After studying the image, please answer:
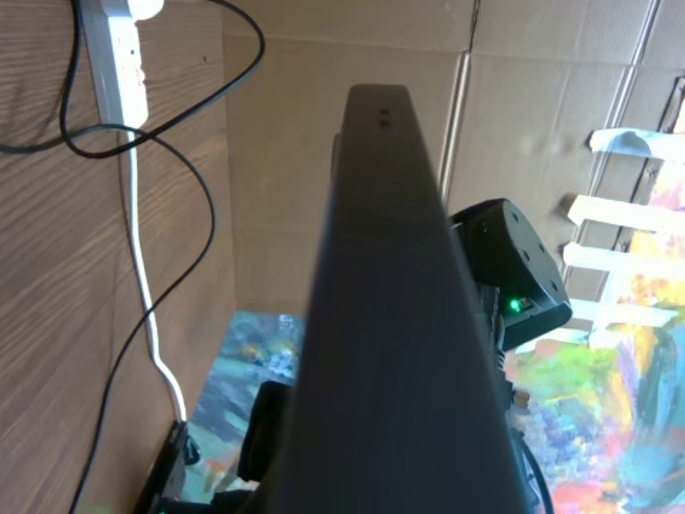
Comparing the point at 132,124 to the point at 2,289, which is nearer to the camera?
the point at 2,289

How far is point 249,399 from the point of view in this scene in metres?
1.255

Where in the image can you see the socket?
(116, 57)

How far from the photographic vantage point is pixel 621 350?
116.4 cm

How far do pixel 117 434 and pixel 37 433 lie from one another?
15.4 centimetres

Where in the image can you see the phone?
(386,314)

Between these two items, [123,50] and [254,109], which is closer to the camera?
[123,50]

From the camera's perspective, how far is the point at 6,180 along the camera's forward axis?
329 mm

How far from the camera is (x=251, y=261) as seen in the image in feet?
3.444

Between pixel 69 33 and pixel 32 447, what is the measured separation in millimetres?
345

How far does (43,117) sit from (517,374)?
3.852ft

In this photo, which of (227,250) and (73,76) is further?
(227,250)

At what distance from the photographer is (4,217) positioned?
330 millimetres

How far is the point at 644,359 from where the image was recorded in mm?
1174

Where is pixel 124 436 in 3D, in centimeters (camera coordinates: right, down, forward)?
(-25.6, 21.1, 54.2)

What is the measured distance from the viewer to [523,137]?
0.911 meters

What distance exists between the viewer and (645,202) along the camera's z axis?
0.970 m

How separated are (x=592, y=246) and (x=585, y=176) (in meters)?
0.172

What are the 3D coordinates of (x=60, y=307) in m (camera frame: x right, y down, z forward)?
(-0.245, 0.044, 0.402)
